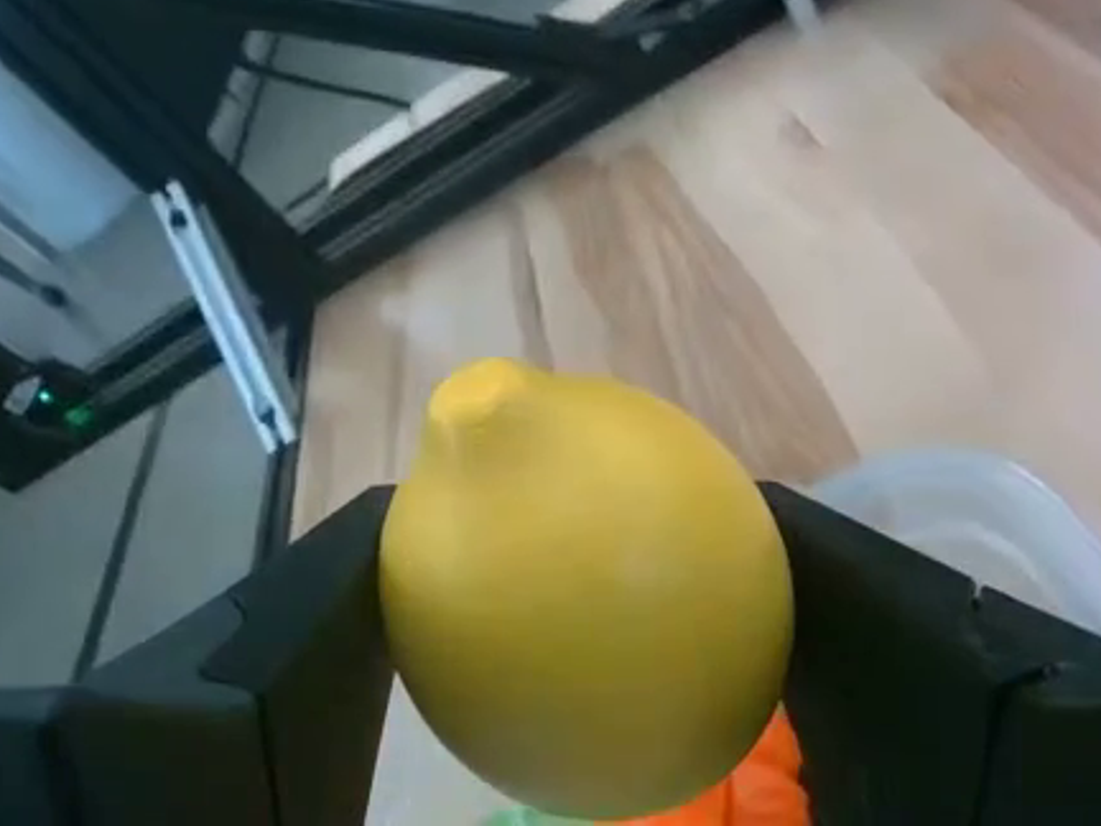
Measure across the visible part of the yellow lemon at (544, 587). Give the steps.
Real size ≈ 4.2 cm
Opposite edges: (381, 555), (788, 637)
Apparent size = √((788 - 381)² + (637 - 555)²) = 415 px
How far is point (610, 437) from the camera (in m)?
0.081
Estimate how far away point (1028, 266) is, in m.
0.249
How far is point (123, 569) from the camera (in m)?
2.069
